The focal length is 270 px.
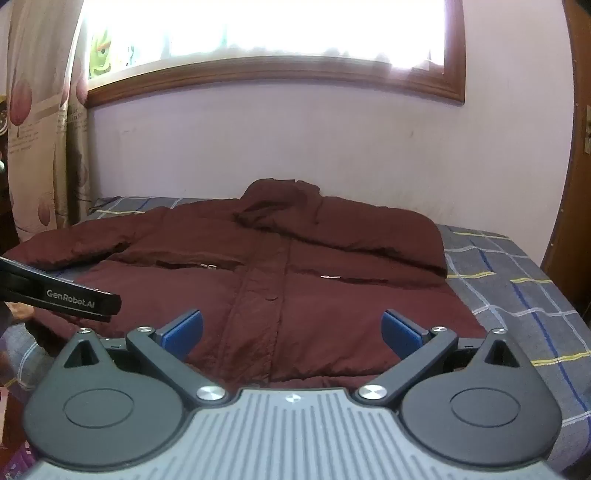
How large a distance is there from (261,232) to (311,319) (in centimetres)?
25.1

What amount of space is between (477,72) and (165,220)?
2.867ft

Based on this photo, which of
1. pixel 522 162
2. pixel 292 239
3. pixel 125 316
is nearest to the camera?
pixel 125 316

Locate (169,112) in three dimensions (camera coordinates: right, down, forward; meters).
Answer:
(-0.367, -0.387, 0.649)

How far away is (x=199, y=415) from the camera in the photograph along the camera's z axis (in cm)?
4.6

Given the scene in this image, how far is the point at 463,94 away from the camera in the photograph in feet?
1.786

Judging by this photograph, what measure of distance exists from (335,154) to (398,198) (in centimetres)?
20.3

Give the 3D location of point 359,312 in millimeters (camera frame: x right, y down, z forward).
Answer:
(69, 72, 306)

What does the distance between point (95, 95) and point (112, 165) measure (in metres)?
0.265

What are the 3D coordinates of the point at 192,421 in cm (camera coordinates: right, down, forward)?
(-2.1, 3.4, 4.4)

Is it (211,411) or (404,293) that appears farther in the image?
(404,293)

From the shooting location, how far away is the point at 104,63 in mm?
685

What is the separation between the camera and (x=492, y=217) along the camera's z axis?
0.682 metres

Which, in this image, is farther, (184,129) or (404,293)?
(184,129)

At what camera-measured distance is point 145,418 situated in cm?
4.2

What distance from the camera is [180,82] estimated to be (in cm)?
60.7

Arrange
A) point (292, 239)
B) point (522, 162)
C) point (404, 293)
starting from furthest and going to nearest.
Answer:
point (522, 162)
point (292, 239)
point (404, 293)

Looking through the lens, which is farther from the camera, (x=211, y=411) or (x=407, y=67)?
(x=407, y=67)

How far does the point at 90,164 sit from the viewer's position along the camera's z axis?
0.722 metres

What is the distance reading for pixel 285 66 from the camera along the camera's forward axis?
1.911 ft

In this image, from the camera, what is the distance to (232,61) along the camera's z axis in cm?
58.2

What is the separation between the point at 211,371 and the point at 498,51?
37.45 inches

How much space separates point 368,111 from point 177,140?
0.522 metres
